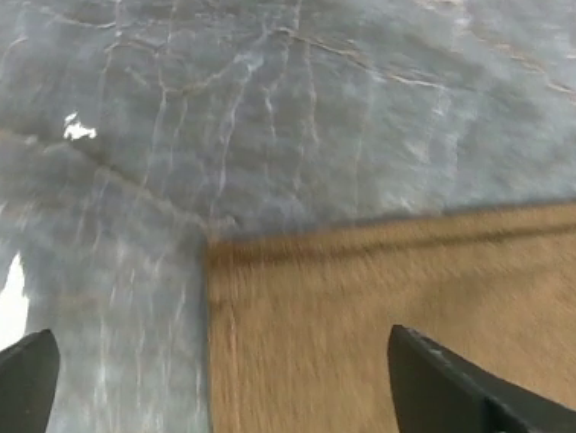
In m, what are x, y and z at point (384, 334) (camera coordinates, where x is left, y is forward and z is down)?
(-0.030, 0.186, 0.037)

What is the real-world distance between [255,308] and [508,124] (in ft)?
0.295

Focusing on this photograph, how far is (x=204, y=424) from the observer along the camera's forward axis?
0.592ft

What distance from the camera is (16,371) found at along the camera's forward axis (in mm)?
115

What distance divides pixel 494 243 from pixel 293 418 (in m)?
0.082

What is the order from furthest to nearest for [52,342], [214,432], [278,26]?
[214,432] > [278,26] > [52,342]

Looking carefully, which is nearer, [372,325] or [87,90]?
[87,90]

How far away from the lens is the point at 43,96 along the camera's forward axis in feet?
0.495

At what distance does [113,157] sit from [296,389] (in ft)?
0.292

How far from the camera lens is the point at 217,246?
0.555ft

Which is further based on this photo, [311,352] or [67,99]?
[311,352]

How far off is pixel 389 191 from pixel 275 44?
0.052 meters

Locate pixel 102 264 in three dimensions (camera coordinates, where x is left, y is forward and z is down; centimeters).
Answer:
(5.2, 16.3, 1.3)

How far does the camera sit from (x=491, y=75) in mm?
176

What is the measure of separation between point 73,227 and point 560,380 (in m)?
0.164

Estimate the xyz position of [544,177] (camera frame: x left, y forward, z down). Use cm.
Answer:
(-7.6, 18.6, -1.1)

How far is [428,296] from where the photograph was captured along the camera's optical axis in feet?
0.610

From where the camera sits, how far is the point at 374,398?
190mm

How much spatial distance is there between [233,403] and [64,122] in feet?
0.314

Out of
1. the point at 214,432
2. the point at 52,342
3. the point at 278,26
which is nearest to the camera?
the point at 52,342

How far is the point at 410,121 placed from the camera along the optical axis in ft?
0.570

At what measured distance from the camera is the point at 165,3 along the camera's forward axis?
0.502 feet
